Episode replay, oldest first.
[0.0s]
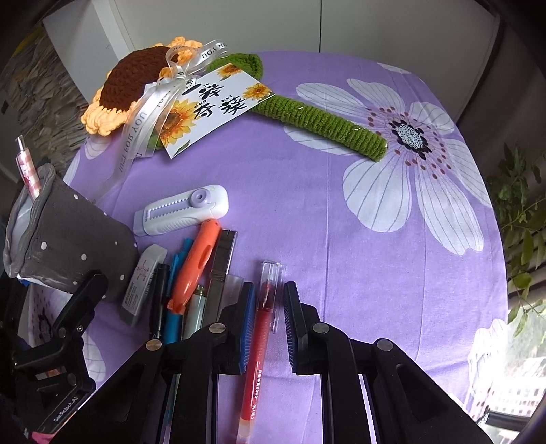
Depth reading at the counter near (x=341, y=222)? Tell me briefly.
About 14 cm from the camera.
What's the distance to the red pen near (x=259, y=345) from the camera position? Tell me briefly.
11 cm, roughly.
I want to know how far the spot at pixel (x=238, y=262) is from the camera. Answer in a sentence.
I'd estimate 14 cm.
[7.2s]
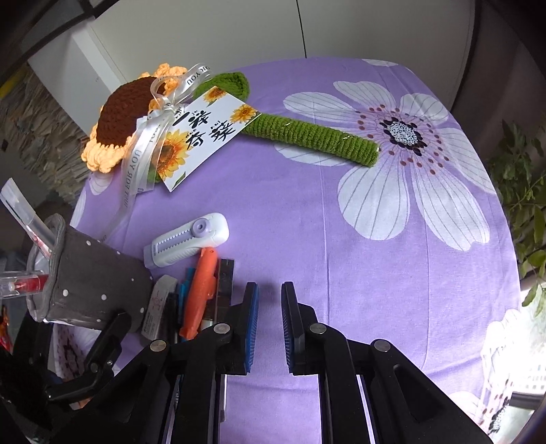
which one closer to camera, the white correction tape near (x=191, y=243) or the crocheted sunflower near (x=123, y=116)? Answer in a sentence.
The white correction tape is closer.
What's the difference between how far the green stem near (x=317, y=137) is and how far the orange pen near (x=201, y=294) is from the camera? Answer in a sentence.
The gap is 3 cm.
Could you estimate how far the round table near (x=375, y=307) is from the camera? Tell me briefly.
12 cm or so.
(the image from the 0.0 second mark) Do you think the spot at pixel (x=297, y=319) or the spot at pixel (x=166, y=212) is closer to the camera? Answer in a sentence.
Pretty sure it's the spot at pixel (x=297, y=319).
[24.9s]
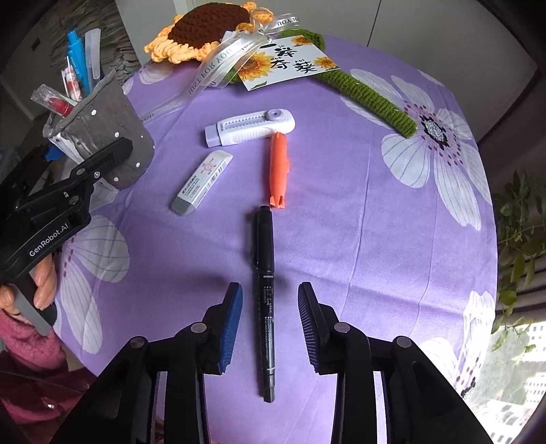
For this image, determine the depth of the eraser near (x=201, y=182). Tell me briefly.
Around 15 cm.
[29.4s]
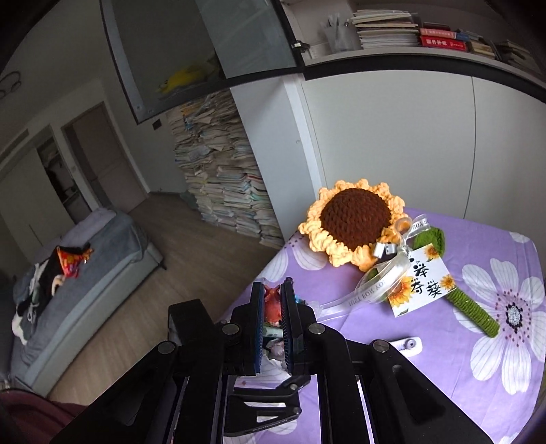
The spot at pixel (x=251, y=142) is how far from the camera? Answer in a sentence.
That's 75 cm.
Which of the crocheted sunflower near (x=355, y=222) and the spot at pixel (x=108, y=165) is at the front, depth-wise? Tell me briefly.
Closer: the crocheted sunflower near (x=355, y=222)
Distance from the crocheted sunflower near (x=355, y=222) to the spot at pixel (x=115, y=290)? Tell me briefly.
approx 148 cm
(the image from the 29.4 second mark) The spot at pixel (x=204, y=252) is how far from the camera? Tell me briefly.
About 142 cm from the camera.
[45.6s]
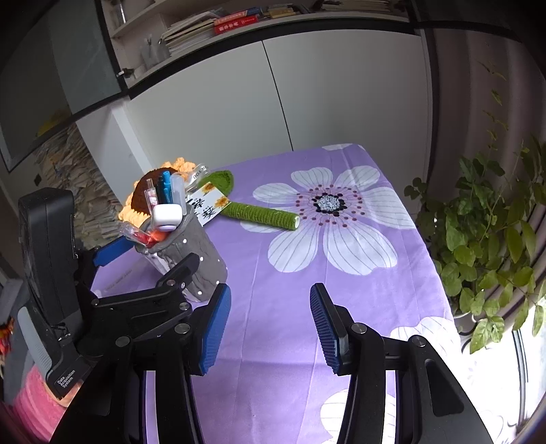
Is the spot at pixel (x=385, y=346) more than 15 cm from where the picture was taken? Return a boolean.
False
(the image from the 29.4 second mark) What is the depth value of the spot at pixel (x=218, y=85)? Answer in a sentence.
The camera is 35 cm from the spot at pixel (x=218, y=85).
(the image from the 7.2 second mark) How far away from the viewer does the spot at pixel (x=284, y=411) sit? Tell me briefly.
Estimated at 10 cm.
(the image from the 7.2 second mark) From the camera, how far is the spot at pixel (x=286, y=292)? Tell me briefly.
11 cm from the camera.
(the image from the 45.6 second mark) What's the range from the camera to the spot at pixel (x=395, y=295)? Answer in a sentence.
I'd say 18 cm.
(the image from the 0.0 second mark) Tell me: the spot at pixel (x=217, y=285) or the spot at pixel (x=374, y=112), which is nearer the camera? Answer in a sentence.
It's the spot at pixel (x=217, y=285).
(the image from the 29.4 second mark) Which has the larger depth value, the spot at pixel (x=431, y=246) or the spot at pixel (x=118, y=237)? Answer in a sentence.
My answer is the spot at pixel (x=118, y=237).
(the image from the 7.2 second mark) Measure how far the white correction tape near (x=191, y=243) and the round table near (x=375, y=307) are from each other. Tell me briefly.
Just about 14 cm.
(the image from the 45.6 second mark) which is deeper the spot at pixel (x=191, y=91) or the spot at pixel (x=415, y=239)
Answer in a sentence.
The spot at pixel (x=191, y=91), it's more distant.
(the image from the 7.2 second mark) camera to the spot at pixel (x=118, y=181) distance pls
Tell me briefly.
Looks like 23 cm.
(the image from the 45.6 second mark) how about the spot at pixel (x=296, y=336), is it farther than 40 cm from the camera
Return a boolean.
False
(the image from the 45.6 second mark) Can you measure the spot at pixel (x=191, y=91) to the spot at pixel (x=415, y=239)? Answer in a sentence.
I'd say 70 cm.
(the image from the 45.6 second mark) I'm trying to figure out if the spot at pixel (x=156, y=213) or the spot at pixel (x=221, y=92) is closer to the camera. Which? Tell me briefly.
The spot at pixel (x=156, y=213), I think.
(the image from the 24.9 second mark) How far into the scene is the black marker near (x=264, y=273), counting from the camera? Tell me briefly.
About 13 cm.
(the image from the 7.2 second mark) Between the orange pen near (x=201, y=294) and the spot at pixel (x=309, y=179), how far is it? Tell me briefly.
Roughly 12 cm in a straight line.
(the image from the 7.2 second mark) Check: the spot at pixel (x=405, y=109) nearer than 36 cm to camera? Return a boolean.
True
